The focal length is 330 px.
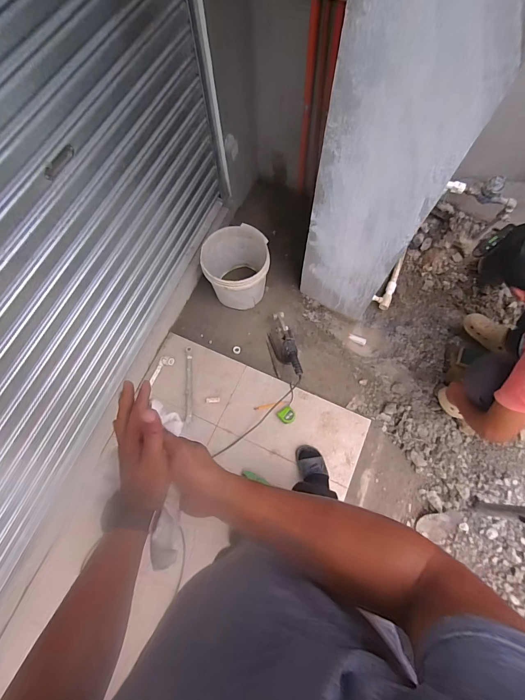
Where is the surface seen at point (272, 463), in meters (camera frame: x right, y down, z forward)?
(0.042, 0.495, 1.441)

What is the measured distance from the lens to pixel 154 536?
15.89 inches

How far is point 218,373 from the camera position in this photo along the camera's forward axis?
63.29 inches

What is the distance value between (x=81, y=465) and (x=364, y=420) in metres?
1.302

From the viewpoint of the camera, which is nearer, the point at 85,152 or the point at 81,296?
the point at 85,152

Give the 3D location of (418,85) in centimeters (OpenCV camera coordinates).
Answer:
(34.6, -58.7, 73.2)

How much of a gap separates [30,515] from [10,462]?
1.101 feet

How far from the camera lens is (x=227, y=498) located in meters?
0.384

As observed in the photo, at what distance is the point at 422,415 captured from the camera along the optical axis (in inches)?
60.79

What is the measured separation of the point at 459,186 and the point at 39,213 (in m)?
1.696

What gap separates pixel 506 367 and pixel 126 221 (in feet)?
4.454

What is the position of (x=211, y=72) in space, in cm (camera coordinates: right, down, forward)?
(-20.2, -110.0, 130.3)

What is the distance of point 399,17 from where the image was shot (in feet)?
2.109

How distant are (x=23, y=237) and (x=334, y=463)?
1360 mm

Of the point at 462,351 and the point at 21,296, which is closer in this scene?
the point at 21,296

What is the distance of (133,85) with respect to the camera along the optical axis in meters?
0.993

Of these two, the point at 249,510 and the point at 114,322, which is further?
the point at 114,322

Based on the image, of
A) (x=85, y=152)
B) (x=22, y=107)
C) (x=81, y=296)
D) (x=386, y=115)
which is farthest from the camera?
(x=81, y=296)

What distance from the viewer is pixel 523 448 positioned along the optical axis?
1490 mm

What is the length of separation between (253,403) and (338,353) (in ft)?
1.651

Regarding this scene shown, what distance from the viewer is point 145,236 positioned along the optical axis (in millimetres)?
1332

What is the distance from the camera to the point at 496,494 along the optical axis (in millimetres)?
1414

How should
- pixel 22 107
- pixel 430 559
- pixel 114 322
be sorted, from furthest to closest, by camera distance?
1. pixel 114 322
2. pixel 22 107
3. pixel 430 559
